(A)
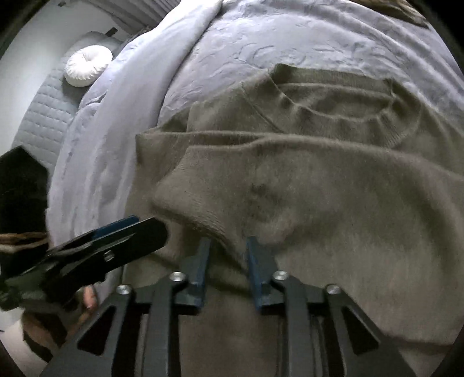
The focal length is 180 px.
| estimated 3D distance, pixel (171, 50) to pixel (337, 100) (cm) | 36.2 |
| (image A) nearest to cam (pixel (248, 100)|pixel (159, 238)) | pixel (159, 238) |
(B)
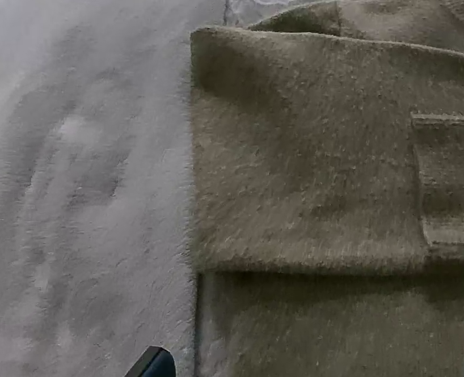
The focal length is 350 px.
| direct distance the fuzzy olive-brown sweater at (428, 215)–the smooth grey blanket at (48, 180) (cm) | 23.8 |
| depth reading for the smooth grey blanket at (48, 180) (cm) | 22.6 |
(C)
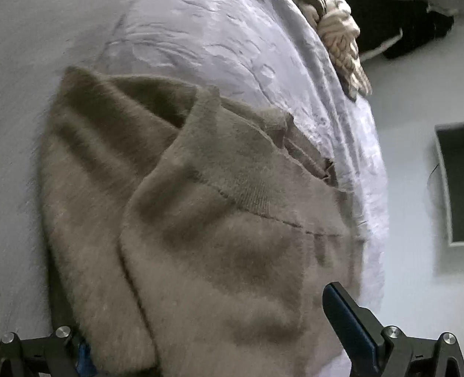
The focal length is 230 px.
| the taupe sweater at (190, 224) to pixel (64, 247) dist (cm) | 6.9 |
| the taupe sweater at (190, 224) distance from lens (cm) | 12.5 |
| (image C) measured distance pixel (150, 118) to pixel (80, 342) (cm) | 12.0 |
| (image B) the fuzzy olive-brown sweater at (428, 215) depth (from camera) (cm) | 14.1 |
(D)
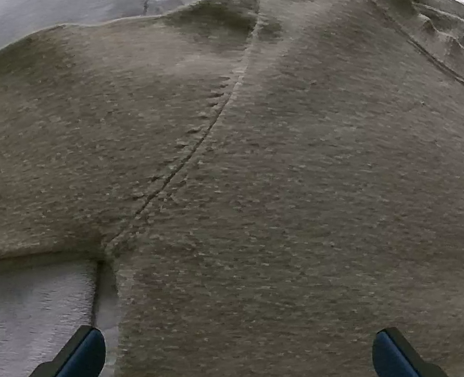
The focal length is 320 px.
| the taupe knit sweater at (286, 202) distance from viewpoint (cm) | 11.6 |
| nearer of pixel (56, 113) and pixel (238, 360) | pixel (238, 360) |
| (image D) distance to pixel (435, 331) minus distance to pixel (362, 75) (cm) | -3.5 |
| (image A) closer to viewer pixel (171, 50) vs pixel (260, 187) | pixel (260, 187) |
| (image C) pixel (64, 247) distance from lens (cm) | 7.9 |
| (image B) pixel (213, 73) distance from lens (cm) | 19.2 |
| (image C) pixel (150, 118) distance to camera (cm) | 12.2 |
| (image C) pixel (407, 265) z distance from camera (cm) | 98.2 |
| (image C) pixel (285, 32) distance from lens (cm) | 31.0 |
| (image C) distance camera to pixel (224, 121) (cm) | 15.4 |
